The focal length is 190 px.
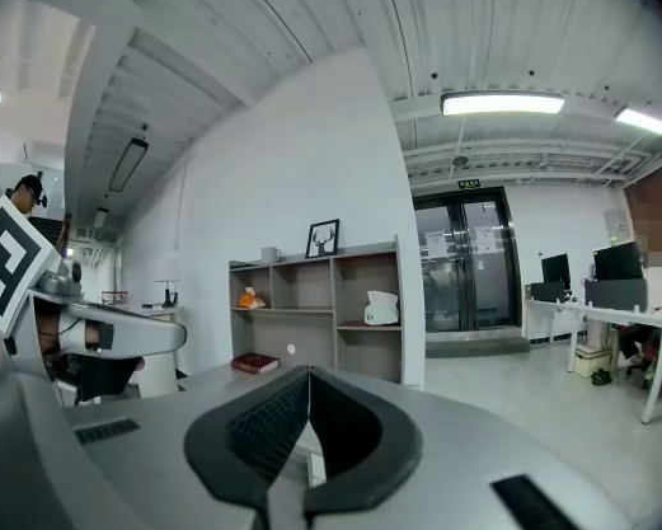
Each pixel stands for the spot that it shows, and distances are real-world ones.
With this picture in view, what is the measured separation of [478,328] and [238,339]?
350.7cm

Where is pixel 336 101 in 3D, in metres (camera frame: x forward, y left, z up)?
(0.978, -0.048, 0.997)

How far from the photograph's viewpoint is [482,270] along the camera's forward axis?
2.811 metres

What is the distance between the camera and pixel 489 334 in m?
2.482

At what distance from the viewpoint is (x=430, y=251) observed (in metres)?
3.204

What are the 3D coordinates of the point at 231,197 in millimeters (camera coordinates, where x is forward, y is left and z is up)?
(1220, 692, 485)

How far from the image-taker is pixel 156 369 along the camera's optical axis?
2.878 feet

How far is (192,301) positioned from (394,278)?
1.496 m

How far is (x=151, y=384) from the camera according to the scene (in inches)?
32.18

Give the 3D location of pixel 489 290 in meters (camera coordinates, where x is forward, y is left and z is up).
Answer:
(2.710, -2.643, -0.387)

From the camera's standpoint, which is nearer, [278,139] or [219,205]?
[278,139]

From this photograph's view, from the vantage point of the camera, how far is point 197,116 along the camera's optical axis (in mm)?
1422

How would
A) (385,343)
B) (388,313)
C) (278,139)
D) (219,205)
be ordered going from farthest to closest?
(219,205) → (278,139) → (385,343) → (388,313)

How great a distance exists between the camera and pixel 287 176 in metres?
1.040

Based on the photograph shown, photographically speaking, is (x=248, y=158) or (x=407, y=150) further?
(x=407, y=150)

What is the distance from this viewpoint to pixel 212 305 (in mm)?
1194

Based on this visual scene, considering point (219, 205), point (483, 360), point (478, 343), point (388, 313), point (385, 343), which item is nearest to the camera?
point (388, 313)

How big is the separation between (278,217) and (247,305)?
506 mm

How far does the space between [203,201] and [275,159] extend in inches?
30.09

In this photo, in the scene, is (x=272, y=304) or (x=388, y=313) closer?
(x=388, y=313)

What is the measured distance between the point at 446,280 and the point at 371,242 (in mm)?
2873

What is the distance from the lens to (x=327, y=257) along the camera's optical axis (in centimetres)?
75.4

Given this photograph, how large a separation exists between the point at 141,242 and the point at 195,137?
166.6cm
